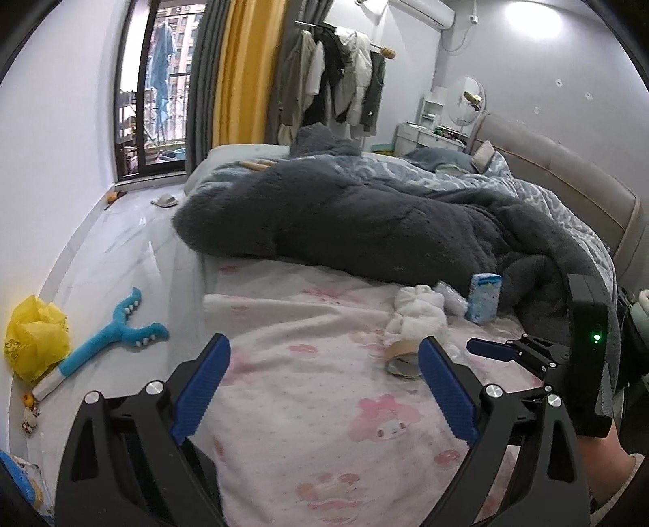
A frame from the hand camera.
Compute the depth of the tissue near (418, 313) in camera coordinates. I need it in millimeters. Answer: 260 millimeters or so.
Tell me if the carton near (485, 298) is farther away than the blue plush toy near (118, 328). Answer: Nope
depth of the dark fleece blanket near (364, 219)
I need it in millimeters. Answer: Approximately 348 millimeters.
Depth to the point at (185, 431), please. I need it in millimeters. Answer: Estimated at 61 millimeters.
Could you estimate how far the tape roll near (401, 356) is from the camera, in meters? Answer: 0.227 meters from the camera.
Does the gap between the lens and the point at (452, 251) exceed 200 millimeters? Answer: Yep
